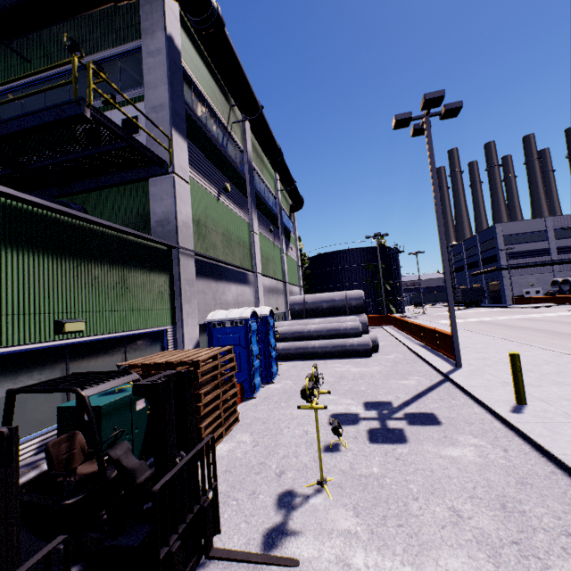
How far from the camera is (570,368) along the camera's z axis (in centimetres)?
922

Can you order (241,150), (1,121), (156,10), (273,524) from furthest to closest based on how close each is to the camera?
(241,150) > (156,10) > (1,121) > (273,524)

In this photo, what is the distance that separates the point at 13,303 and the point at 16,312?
0.15 metres

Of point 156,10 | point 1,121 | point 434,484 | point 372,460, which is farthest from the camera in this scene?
point 156,10

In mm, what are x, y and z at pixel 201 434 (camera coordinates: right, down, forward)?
(-1688, 2974, 5715)

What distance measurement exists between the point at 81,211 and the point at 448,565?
41.2 ft

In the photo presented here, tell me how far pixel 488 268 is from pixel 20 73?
2612 inches

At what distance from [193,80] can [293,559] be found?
49.1 feet

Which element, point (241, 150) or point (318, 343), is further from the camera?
point (241, 150)

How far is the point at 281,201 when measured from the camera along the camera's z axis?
90.1 feet

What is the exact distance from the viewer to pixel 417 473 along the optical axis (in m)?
4.65

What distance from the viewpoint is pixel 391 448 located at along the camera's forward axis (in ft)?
18.1

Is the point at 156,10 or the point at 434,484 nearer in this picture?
the point at 434,484

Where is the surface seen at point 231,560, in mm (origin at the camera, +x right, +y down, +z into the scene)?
(-613, 3126, 3242)

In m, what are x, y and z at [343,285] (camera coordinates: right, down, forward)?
(10.09, 0.08, 50.06)

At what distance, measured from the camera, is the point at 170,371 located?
11.5ft

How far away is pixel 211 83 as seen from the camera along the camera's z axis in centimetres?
1362

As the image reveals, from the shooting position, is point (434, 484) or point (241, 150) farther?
point (241, 150)

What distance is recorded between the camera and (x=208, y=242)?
11688 millimetres

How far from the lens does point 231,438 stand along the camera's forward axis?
654cm

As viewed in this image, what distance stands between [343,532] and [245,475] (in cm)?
204

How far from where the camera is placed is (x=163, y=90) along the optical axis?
31.6 ft

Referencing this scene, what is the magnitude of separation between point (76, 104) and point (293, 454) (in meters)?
8.90
